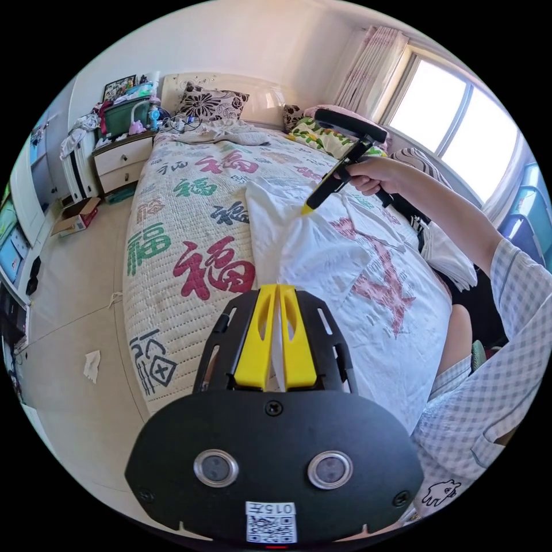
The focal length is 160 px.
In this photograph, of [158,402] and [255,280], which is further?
[255,280]

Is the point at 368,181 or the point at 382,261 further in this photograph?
the point at 382,261

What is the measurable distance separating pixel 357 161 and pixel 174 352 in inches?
15.42

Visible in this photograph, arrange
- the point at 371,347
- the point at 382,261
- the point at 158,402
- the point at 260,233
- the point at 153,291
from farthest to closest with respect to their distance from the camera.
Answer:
the point at 382,261
the point at 260,233
the point at 371,347
the point at 153,291
the point at 158,402

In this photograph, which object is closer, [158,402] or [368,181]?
[158,402]

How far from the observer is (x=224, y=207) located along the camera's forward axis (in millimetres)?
306

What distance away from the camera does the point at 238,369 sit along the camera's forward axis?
0.206ft

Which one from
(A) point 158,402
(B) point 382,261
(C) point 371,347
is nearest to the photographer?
(A) point 158,402

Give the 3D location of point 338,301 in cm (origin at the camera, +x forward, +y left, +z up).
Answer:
(24.4, -9.6, -3.4)

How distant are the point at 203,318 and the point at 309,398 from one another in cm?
16.3

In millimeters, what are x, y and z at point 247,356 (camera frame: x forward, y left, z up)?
(69, 14, -35)

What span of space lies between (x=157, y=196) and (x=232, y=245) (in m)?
0.27

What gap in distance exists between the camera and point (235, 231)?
273mm

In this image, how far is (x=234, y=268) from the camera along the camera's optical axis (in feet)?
0.76

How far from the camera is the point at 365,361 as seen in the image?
195 mm

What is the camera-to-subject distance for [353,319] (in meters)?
0.23

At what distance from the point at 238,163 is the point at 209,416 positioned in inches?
23.25

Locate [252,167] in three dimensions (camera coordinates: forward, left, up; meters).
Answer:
(0.455, 0.088, 0.376)

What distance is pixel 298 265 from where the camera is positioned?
26.1 centimetres

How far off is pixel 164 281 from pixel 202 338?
0.10 meters

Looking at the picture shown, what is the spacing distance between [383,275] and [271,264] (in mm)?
248

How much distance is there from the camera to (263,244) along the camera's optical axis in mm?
269

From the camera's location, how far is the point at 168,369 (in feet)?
0.44
